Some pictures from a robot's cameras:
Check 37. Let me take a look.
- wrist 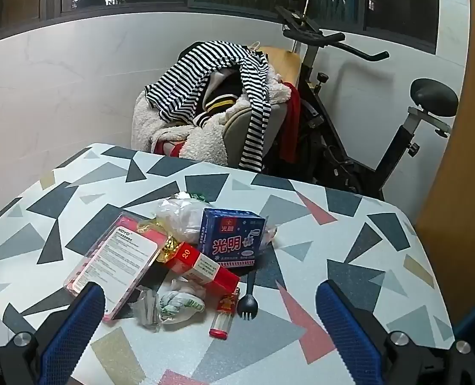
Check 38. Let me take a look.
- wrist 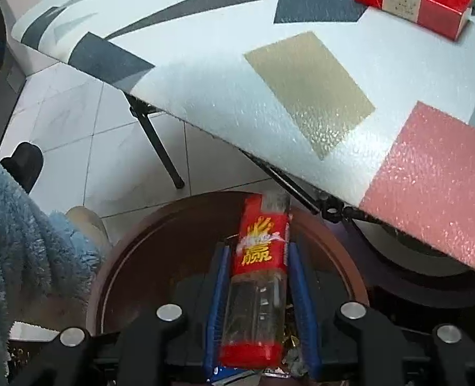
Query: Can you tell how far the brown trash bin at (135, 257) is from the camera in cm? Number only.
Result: 31.3
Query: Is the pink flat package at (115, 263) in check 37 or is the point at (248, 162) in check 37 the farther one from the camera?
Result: point at (248, 162) in check 37
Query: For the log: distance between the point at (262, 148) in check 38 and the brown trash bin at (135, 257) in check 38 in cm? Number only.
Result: 21.8
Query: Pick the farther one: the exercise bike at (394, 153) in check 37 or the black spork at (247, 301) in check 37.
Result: exercise bike
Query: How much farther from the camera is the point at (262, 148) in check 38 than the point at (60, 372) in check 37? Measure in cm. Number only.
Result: 9.7
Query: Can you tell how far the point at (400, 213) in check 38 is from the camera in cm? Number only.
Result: 12.2
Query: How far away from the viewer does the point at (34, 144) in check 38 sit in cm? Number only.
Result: 93.9
